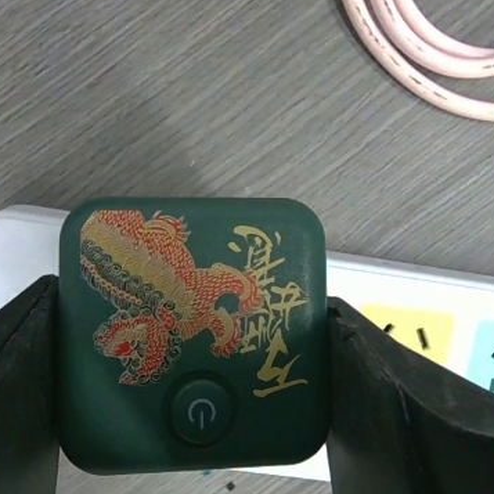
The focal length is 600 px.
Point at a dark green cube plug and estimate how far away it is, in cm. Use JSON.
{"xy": [191, 348], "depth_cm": 11.9}
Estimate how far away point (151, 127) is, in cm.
22.2
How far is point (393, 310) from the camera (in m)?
0.203
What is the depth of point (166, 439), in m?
0.118
